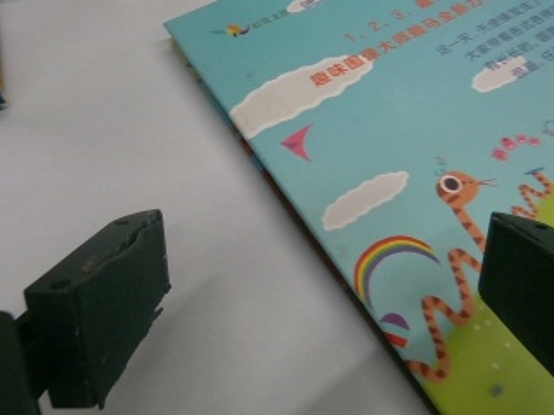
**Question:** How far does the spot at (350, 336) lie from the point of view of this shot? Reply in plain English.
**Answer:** The spot at (350, 336) sits about 10.9 centimetres away.

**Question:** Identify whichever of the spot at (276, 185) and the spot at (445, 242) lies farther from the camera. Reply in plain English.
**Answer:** The spot at (276, 185) lies farther out.

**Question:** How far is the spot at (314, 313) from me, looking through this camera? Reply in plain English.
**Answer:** I'd say 11.1 centimetres.

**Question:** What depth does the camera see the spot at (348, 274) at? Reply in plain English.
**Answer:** 10.7 centimetres, roughly.

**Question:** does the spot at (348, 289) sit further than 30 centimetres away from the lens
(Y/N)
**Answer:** N.

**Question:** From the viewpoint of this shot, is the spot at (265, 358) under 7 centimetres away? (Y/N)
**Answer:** N.

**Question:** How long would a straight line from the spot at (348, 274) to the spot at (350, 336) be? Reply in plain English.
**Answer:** Just about 1.8 centimetres.

